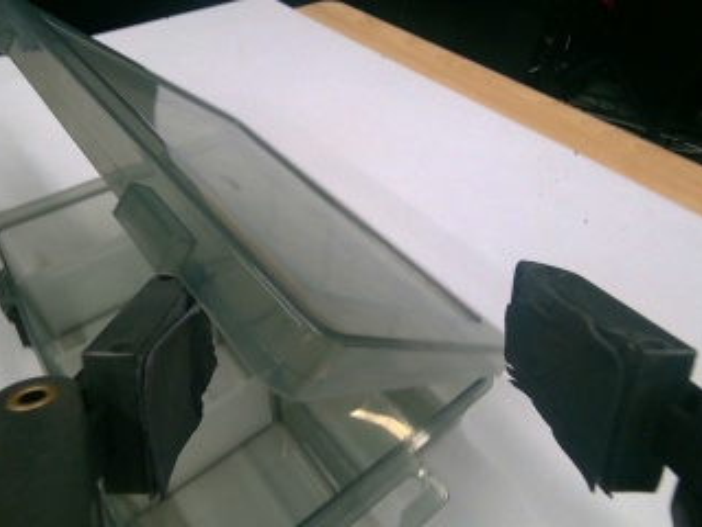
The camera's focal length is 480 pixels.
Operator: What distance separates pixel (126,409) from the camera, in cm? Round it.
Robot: I'd estimate 6 centimetres.
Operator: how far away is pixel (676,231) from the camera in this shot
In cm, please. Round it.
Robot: The depth is 30 centimetres.
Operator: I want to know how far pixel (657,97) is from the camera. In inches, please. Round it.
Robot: 57 inches, roughly.
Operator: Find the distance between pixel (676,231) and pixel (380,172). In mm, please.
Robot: About 184 millimetres apart.
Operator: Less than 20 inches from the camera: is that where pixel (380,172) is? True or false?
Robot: True.
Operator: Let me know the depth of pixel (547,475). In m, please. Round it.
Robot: Roughly 0.19 metres from the viewpoint.
